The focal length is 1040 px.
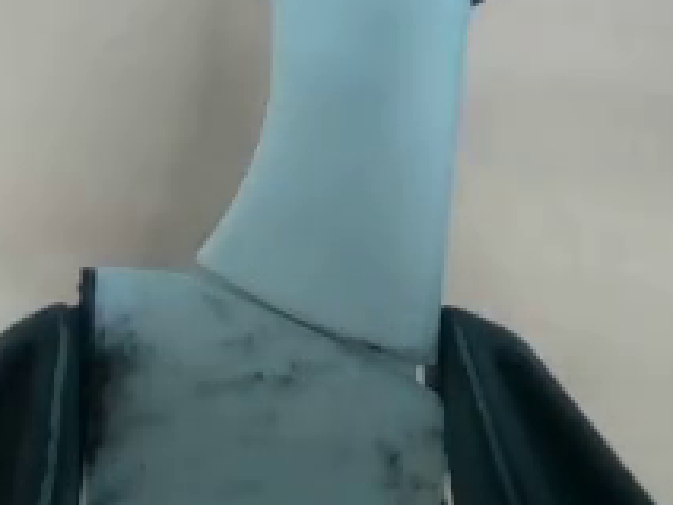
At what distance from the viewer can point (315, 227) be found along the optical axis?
125 mm

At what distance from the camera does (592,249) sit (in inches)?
15.68

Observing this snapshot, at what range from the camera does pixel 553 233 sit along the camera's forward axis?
40.1 cm

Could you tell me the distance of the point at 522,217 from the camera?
0.405 m

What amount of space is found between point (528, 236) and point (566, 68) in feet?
0.292

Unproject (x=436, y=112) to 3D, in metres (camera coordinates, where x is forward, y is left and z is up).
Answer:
(0.128, -0.011, 0.016)

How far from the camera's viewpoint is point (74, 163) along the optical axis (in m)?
0.405

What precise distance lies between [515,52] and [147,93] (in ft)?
0.502

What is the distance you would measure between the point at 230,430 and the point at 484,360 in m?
0.030

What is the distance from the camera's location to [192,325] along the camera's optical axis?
123mm

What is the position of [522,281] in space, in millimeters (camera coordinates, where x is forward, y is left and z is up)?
(387, -65, -11)

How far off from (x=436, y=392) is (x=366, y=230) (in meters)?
0.021

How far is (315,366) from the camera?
124 millimetres

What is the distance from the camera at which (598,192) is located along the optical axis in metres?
0.415

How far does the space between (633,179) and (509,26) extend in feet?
0.295

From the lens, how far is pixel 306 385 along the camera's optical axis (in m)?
0.123

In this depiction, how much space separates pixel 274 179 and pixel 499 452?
4.1 centimetres

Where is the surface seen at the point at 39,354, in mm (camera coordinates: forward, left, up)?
(111, 33, -11)
